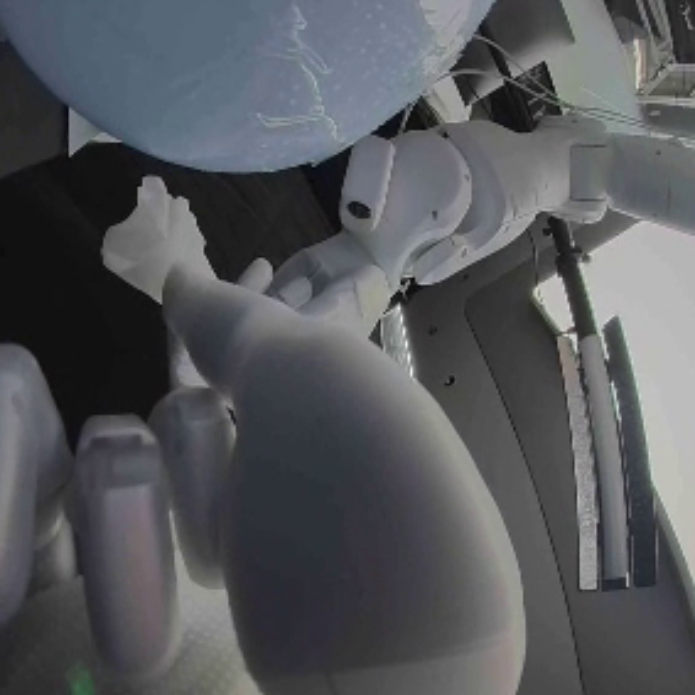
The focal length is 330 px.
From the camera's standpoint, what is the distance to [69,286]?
0.506 m

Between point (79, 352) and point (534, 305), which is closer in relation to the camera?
point (79, 352)

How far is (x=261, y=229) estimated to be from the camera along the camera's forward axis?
1457 millimetres

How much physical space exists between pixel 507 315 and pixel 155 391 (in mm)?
2104

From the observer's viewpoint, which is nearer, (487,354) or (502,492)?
(502,492)

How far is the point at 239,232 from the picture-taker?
4.139 feet

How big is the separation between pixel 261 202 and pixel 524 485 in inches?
65.95

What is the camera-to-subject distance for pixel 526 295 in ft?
6.829

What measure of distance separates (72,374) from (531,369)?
2025mm

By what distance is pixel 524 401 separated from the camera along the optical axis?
1.687m

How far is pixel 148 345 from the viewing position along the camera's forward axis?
0.665 m

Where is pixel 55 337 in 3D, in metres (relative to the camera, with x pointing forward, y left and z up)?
(0.445, 0.532, 0.028)

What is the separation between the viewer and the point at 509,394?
5.848ft

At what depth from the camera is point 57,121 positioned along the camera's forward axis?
0.205 metres

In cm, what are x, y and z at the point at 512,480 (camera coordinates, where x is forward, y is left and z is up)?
(148.5, -82.0, -48.4)

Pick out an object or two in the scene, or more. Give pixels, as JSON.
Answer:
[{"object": "mask", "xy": [151, 239]}]

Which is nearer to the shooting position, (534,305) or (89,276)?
(89,276)

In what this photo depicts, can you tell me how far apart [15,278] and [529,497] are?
1.876 metres
